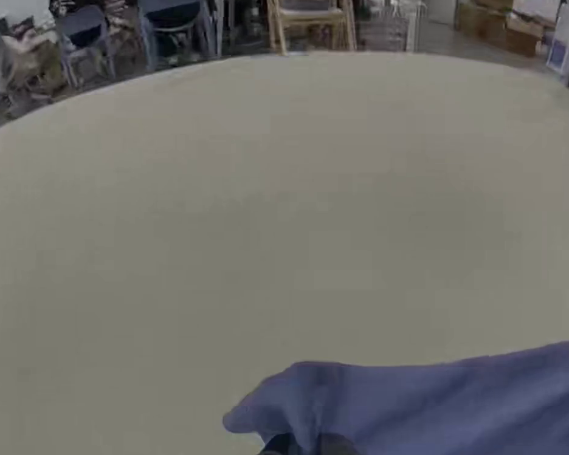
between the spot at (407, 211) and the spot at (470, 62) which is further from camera the spot at (470, 62)
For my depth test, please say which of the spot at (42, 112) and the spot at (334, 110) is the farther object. the spot at (42, 112)
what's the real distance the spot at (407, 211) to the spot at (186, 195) 0.268 m
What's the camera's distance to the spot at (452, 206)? 0.380 m
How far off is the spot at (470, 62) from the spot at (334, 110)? 0.656 m
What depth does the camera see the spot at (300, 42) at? 2.899 m
